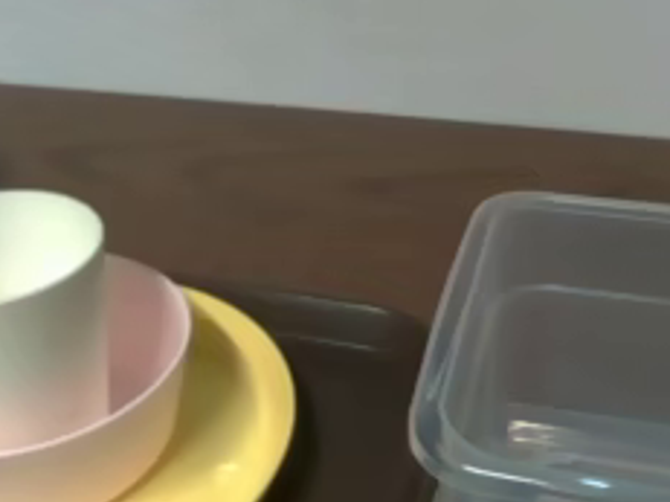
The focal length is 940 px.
pixel (546, 13) depth estimate (inches): 22.6
pixel (375, 265) depth estimate (inches): 18.3
pixel (256, 401) depth estimate (inches): 14.2
pixel (120, 149) depth estimate (inches): 23.4
